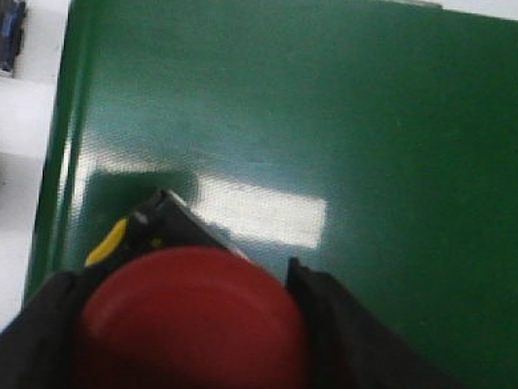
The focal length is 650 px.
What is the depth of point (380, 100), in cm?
19.5
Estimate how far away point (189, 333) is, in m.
0.101
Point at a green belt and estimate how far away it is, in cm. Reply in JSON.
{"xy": [357, 171], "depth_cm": 19.4}
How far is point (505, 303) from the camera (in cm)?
19.3
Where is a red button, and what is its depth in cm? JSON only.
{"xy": [192, 369], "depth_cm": 10.0}
